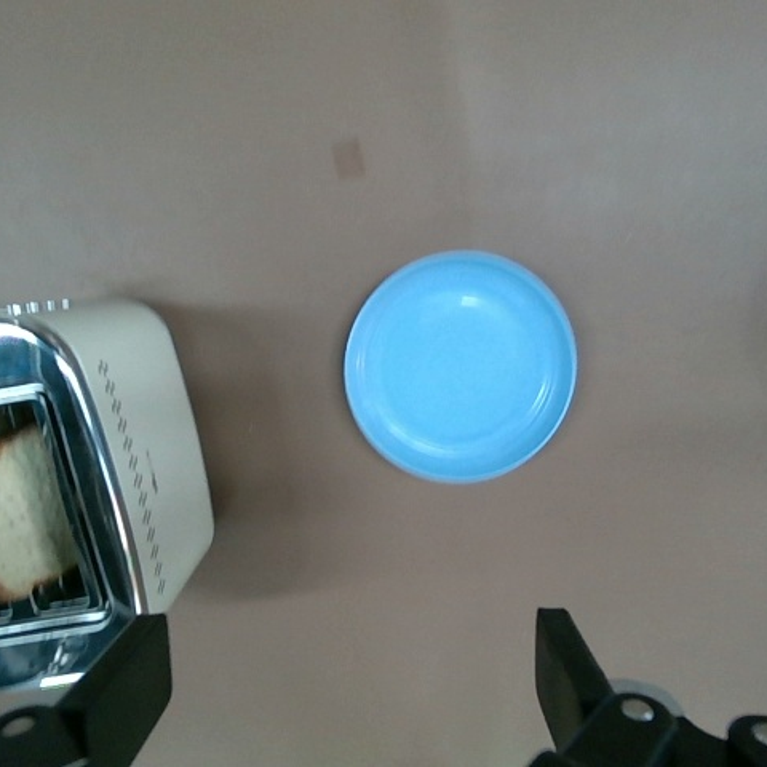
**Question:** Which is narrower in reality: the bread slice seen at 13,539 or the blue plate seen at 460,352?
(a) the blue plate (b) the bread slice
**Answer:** (b)

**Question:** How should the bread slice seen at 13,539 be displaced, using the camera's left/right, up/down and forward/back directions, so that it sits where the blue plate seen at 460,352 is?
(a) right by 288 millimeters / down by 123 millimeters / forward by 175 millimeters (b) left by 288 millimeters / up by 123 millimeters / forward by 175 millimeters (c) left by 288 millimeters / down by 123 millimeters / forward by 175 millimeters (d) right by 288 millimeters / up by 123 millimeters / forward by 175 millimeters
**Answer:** (d)

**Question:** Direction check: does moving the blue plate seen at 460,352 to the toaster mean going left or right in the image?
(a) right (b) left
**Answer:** (b)

